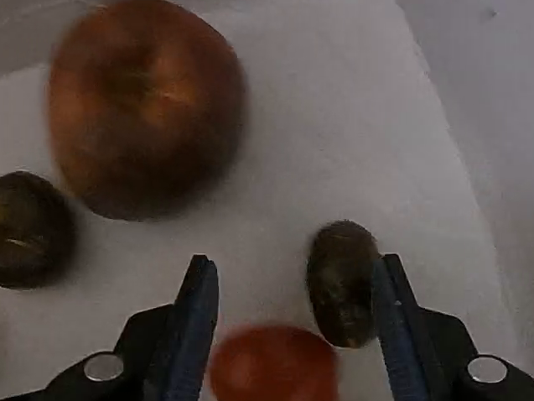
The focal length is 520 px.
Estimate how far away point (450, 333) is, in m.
0.088
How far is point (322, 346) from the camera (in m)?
0.141
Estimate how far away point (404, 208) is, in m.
0.174
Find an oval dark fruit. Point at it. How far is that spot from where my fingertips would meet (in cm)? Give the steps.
Where the fingertips would meet: at (297, 289), depth ≈ 12.9 cm
Oval dark fruit: at (343, 282), depth ≈ 13.5 cm
Forward = object depth - fingertip depth = 13.5 - 12.9 = 0.6 cm
Right of the fingertips ≈ 1.2 cm
Down from the fingertips ≈ 0.0 cm
Straight-line distance = √(forward² + right² + down²) = √(0.6² + 1.2² + 0.0²) = 1.3 cm
